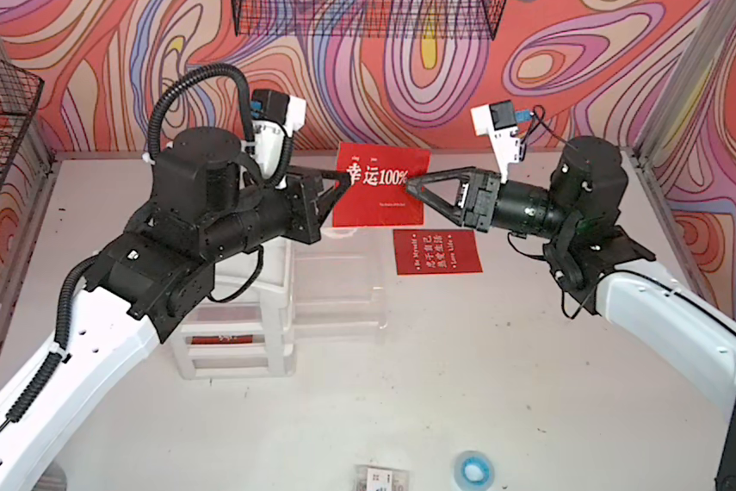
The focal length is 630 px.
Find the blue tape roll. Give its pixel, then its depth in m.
(475, 471), 0.851 m
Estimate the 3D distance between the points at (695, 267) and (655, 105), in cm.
31.1
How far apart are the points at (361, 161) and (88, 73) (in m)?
0.660
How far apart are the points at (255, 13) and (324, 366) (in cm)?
58.6
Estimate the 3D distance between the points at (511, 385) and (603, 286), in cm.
35.7
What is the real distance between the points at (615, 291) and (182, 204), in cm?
41.2
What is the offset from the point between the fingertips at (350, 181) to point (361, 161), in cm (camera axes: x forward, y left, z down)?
0.7, -1.2, -2.2
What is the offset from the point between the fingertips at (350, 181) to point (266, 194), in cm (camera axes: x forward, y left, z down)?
-8.3, 8.5, 1.7
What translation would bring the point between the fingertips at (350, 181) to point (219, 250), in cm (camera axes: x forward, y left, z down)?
-11.5, 12.4, 6.8
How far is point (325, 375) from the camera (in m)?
0.939
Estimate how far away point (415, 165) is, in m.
0.758
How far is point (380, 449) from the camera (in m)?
0.886
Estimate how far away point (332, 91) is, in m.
1.169
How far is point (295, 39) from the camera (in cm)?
108.1
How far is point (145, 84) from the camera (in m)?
1.150
